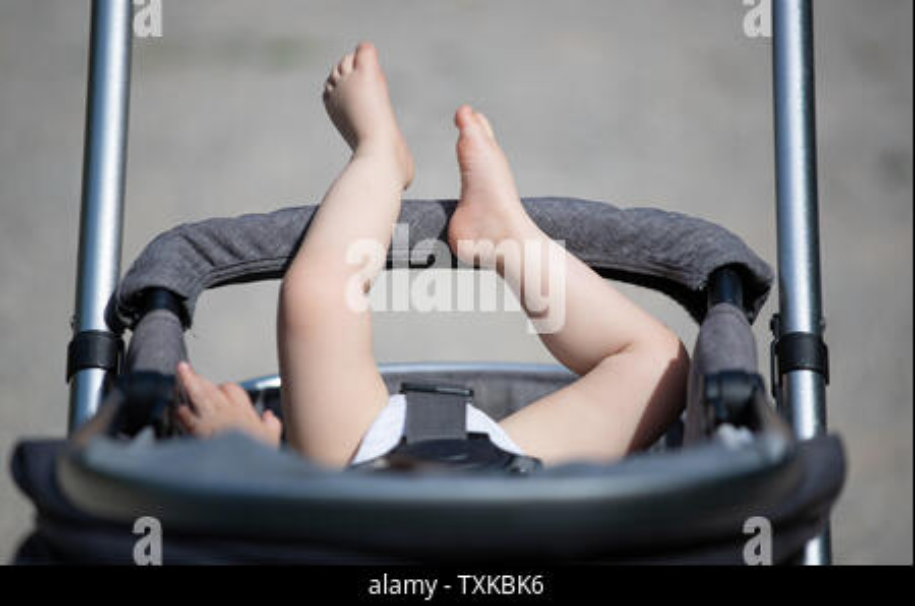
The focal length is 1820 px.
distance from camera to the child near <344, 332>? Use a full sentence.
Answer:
The distance between the camera and the child near <344, 332> comes out to 114.8 cm.
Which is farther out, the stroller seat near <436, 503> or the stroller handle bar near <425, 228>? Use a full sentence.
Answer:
Measured from the camera, the farther of the stroller seat near <436, 503> and the stroller handle bar near <425, 228> is the stroller handle bar.
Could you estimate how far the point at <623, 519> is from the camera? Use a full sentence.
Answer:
By my estimate, the point at <623, 519> is 86.0 cm from the camera.
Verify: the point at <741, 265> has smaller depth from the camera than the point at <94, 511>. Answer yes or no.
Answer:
no
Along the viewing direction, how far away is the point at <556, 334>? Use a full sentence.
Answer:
From where the picture was taken, the point at <556, 334> is about 123.7 cm away.
